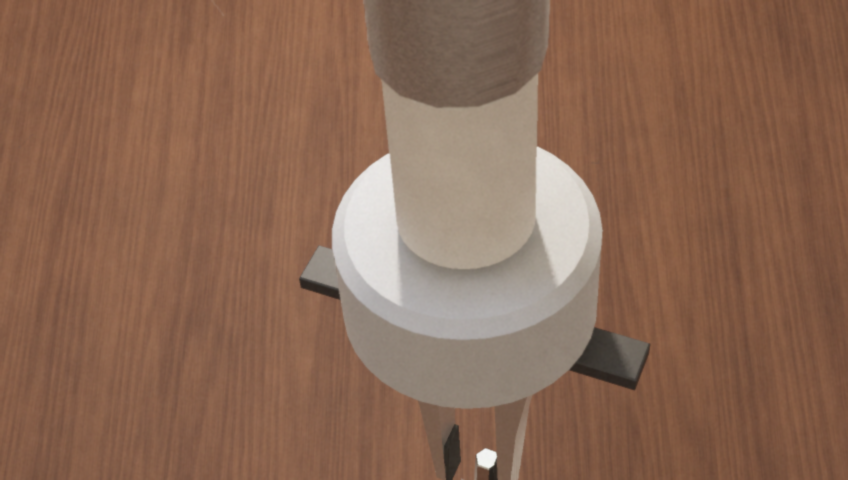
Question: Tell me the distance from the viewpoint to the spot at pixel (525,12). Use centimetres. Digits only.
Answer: 32.9

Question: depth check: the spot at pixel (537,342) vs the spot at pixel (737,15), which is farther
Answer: spot at pixel (737,15)

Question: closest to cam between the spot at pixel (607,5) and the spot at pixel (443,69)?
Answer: spot at pixel (443,69)

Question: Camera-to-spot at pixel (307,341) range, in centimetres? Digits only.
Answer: 72.3

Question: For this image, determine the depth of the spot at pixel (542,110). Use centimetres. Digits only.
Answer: 79.2

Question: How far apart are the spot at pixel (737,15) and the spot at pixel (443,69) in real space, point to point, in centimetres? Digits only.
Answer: 53.1

